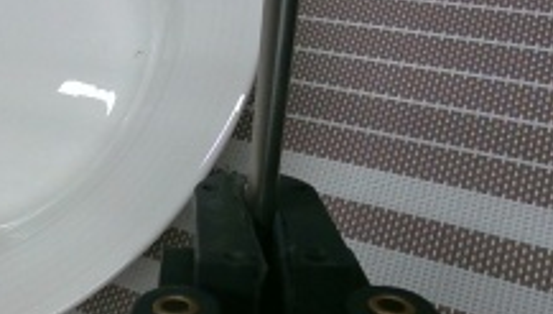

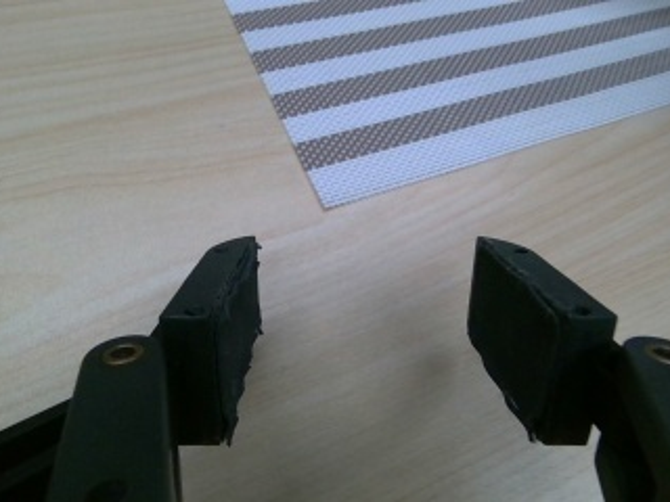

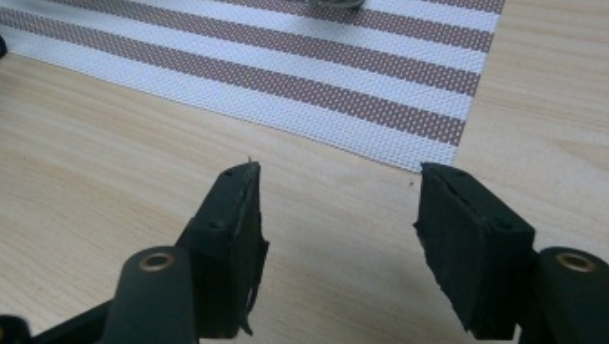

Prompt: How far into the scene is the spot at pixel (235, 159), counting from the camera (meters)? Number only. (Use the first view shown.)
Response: 0.179

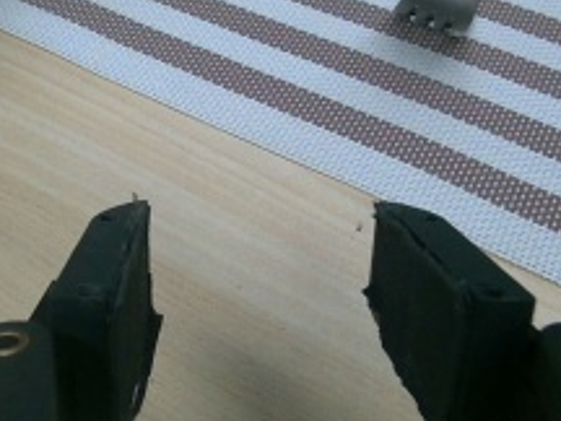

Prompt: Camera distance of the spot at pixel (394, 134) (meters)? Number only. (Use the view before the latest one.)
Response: 0.141

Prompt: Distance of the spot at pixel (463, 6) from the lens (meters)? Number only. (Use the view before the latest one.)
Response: 0.167

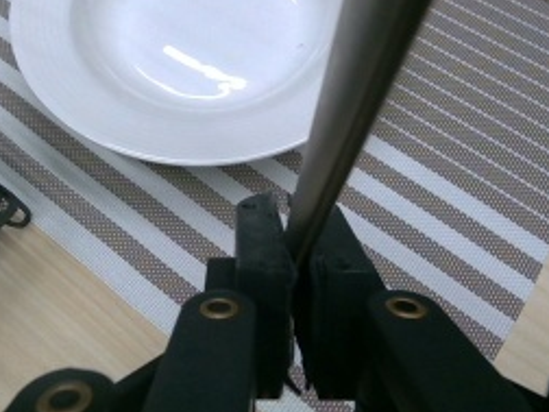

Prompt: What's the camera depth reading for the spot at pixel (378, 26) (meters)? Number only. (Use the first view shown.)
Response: 0.193

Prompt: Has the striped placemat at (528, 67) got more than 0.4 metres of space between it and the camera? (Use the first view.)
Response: nope

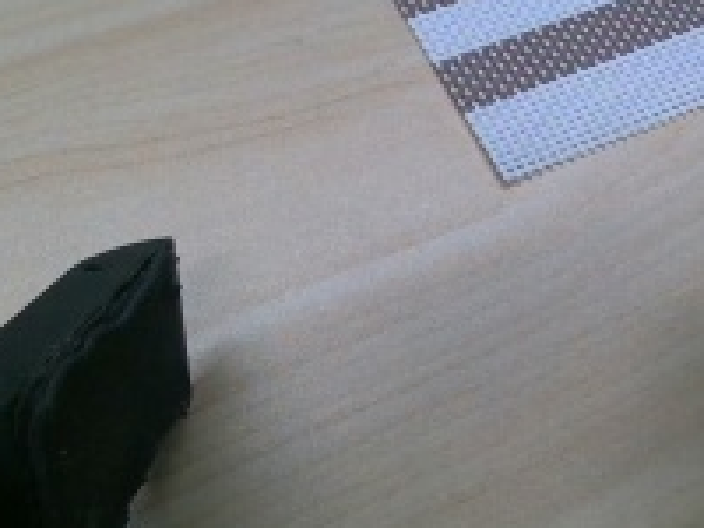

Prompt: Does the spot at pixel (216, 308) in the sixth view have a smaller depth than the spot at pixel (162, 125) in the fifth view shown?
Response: yep

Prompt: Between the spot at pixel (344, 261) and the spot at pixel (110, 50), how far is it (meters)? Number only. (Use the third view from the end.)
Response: 0.103

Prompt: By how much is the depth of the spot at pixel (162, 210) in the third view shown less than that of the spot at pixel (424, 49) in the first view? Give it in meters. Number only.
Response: 0.045

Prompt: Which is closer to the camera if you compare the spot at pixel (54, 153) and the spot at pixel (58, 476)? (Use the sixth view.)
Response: spot at pixel (58, 476)

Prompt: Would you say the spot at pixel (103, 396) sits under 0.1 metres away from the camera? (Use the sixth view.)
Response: yep

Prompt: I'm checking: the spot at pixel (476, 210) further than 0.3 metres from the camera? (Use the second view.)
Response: nope

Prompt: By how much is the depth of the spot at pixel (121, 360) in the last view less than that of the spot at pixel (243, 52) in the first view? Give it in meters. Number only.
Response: 0.077

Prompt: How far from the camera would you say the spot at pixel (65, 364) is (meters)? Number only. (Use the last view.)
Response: 0.066

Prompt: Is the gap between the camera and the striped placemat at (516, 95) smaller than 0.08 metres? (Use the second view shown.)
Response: nope

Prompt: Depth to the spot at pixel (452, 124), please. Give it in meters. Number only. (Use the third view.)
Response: 0.140

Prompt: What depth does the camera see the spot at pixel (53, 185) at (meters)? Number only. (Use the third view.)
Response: 0.154

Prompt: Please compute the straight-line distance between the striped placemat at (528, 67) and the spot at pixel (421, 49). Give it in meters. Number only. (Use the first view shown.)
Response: 0.031

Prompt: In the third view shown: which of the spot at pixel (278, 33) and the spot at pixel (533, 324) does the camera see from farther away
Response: spot at pixel (278, 33)

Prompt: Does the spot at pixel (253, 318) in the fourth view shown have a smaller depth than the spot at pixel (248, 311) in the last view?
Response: nope

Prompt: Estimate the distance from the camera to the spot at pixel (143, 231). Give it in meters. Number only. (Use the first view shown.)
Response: 0.135

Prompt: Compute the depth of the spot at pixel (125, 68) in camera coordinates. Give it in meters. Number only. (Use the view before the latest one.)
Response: 0.263

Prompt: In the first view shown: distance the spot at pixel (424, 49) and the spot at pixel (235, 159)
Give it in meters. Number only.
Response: 0.070

